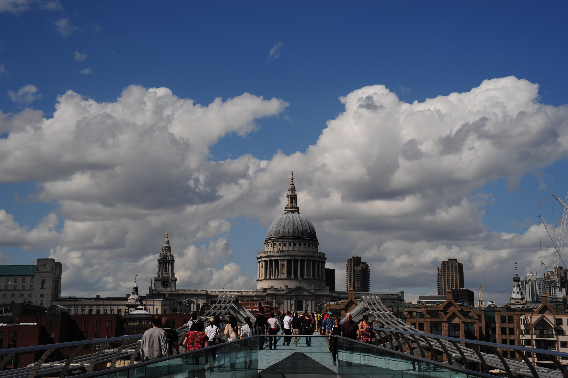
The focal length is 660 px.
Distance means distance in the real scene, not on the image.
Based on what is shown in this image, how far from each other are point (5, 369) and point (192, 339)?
7513 millimetres

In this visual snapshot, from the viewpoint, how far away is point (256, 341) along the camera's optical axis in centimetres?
2164

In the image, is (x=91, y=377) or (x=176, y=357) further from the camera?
(x=176, y=357)

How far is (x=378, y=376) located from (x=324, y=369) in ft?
18.3

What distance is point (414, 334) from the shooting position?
661 inches

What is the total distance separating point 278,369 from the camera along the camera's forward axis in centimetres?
2144

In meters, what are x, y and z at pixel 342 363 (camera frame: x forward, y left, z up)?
(21.42, -1.89, -5.64)

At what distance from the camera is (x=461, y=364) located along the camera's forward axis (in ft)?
46.7

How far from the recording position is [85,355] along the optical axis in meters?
14.5

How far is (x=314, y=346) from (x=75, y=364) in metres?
11.2

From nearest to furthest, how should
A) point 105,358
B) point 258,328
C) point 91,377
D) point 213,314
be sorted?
point 91,377, point 105,358, point 258,328, point 213,314

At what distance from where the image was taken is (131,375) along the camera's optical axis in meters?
10.5

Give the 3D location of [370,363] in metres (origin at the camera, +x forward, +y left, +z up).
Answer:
(17.55, -2.27, -4.61)

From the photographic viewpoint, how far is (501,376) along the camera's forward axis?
1170 centimetres

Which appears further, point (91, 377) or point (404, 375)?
point (404, 375)

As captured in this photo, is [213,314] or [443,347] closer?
[443,347]

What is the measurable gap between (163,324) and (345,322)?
9.97 m

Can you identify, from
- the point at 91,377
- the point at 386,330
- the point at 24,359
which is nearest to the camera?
the point at 91,377

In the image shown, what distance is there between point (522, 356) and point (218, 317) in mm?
12518

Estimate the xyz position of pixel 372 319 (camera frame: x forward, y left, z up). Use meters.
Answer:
(70.56, -9.46, -13.88)

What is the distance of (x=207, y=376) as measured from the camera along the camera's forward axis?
14.6 m

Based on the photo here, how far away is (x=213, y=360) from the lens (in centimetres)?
1517

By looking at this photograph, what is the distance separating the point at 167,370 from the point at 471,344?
590 centimetres
